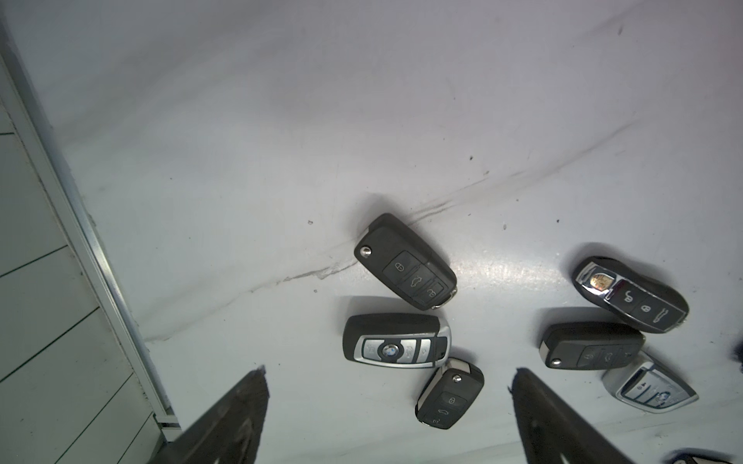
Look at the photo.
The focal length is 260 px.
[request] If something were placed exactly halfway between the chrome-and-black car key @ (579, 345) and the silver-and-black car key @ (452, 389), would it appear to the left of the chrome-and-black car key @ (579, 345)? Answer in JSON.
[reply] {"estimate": "yes"}
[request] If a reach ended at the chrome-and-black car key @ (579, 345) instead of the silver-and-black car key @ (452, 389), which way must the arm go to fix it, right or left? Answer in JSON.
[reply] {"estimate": "left"}
